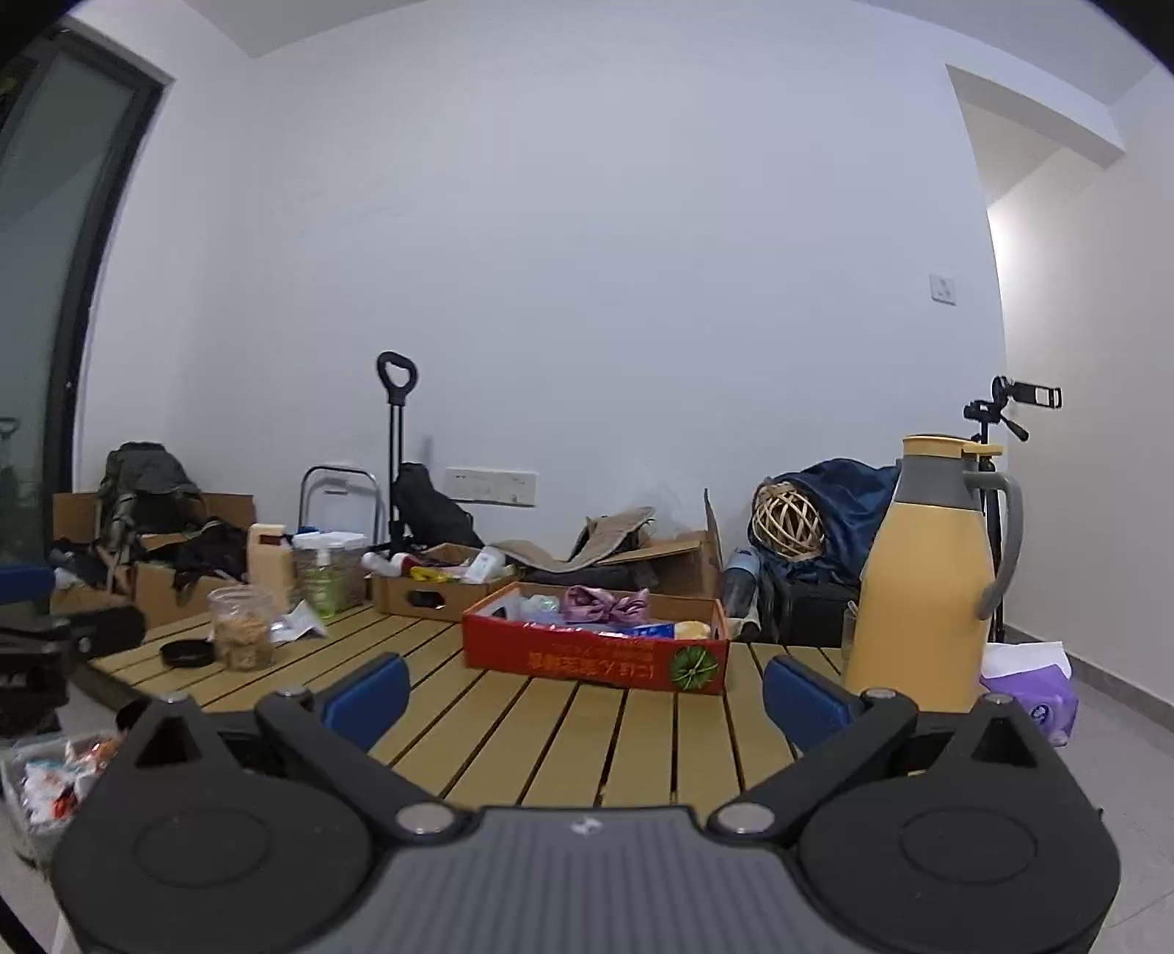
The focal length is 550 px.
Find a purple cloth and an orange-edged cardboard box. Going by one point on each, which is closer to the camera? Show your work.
Purple cloth: pixel (585, 604), depth ~ 78.2 cm
Orange-edged cardboard box: pixel (507, 643), depth ~ 66.0 cm
Depths: 66.0 < 78.2
Closer: orange-edged cardboard box
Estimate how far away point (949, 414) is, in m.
1.27
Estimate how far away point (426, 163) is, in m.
1.42
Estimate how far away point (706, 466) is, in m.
1.39
